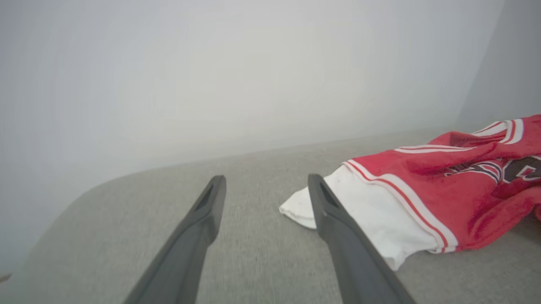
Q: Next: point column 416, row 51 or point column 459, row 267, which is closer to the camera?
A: point column 459, row 267
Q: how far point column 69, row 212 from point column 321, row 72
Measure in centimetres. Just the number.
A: 51.3
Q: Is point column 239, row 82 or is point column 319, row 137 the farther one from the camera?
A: point column 319, row 137
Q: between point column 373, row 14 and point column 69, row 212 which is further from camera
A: point column 373, row 14
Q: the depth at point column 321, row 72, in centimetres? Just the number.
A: 46.7
